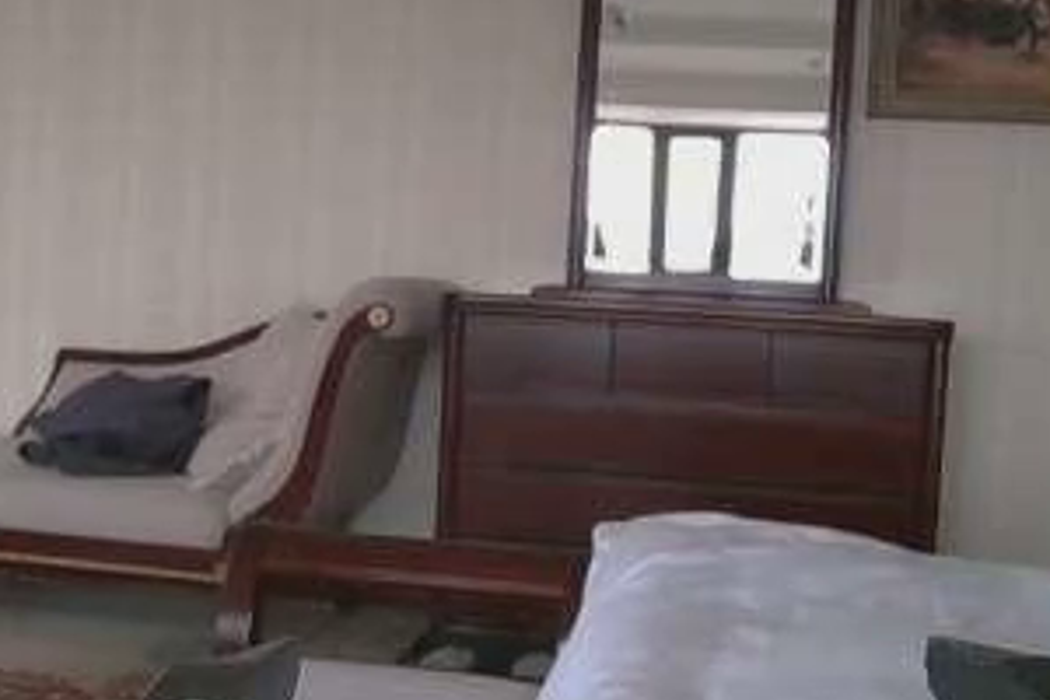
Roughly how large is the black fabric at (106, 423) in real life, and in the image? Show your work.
Physical span ≈ 44.8 cm
Opposite edges: (26, 423), (204, 423)
Span in pixels = 204 - 26 = 178 px
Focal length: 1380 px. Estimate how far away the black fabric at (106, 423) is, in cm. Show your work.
Depth = focal length · physical span / span in pixels = 1380 · 44.8 / 178 = 347.3 cm
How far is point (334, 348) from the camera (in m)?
3.018
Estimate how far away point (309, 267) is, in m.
3.811
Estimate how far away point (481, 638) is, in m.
3.330
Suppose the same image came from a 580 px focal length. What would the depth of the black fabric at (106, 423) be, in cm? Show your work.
Depth = focal length · physical span / span in pixels = 580 · 44.8 / 178 = 146.0 cm
